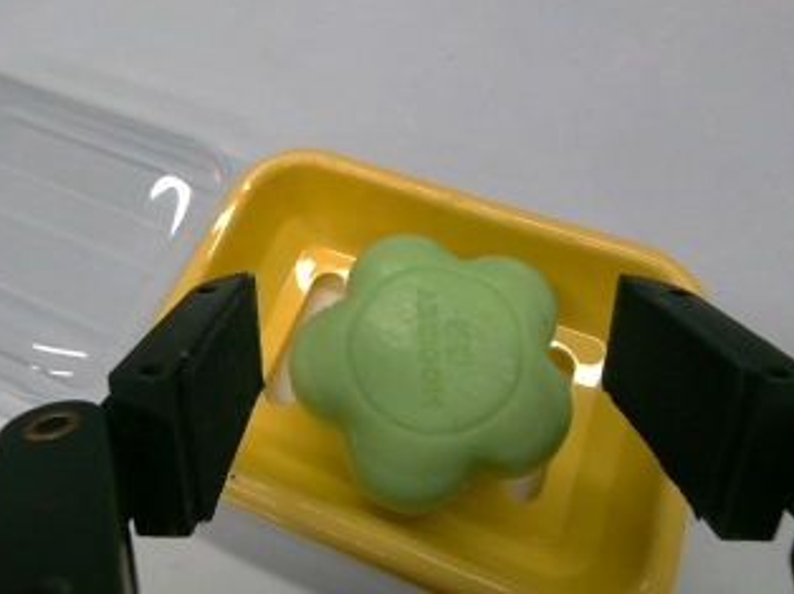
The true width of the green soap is 60 millimetres.
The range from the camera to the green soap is 118 millimetres.
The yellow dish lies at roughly 131 millimetres from the camera.
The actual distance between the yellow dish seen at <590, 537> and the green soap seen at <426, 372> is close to 60 millimetres.
